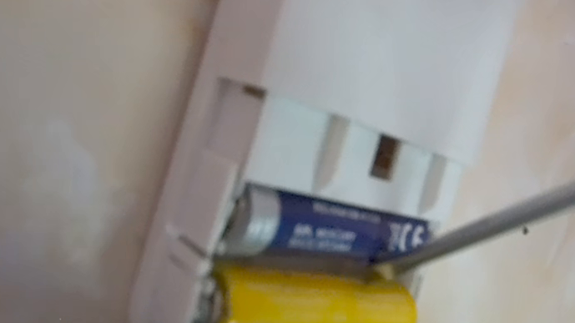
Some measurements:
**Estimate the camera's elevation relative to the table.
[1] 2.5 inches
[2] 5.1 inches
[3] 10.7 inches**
[1]

